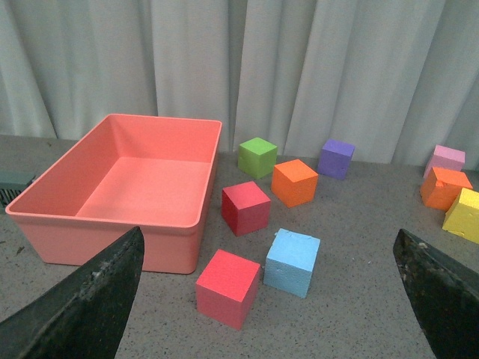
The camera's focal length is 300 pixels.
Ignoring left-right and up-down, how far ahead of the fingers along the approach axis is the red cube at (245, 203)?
Approx. 31.4 centimeters
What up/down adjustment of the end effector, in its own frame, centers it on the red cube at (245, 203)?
19.6 centimeters down
